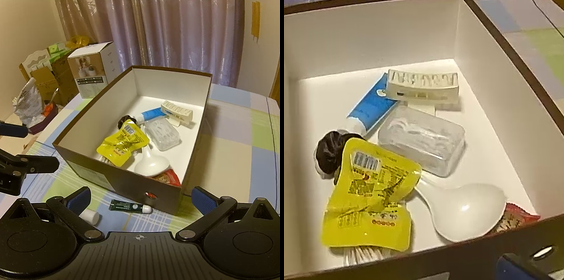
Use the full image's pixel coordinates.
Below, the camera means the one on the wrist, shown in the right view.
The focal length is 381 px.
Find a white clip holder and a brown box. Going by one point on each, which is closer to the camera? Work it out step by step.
White clip holder: at (422, 85), depth ≈ 42.1 cm
Brown box: at (560, 152), depth ≈ 28.9 cm
Comparison: 28.9 < 42.1
Closer to the camera: brown box
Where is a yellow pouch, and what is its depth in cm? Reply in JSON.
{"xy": [369, 205], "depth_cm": 33.2}
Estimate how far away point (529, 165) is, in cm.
35.2
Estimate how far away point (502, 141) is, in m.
0.412
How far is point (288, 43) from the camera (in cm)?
45.2
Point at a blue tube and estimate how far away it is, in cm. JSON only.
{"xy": [369, 108], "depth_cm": 42.6}
